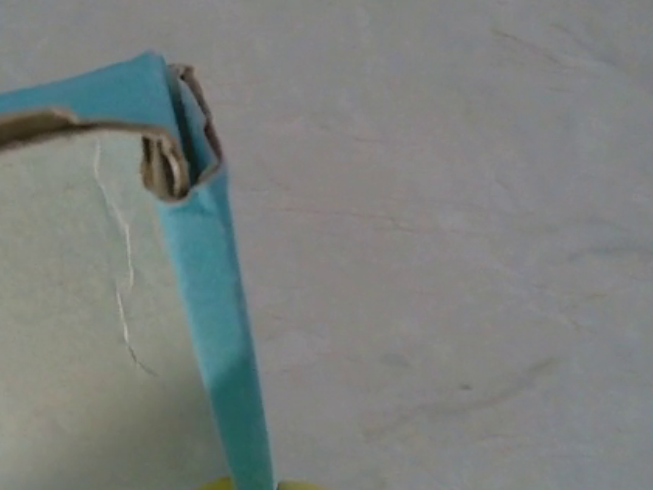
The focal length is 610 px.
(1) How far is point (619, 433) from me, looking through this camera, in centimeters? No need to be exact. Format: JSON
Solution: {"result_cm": 29}
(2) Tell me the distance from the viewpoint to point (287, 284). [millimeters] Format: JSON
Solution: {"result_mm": 263}
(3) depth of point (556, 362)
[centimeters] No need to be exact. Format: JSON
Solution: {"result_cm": 28}
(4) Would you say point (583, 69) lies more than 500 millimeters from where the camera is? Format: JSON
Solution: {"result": false}
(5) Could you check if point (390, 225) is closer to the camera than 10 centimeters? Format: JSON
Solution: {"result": false}
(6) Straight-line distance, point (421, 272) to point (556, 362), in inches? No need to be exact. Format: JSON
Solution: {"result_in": 3}
